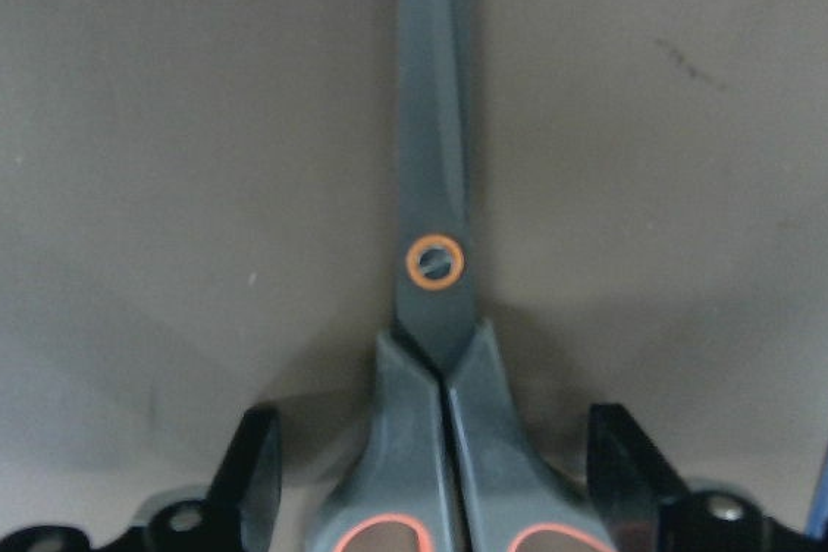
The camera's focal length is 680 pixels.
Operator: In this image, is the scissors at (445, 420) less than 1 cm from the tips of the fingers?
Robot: nope
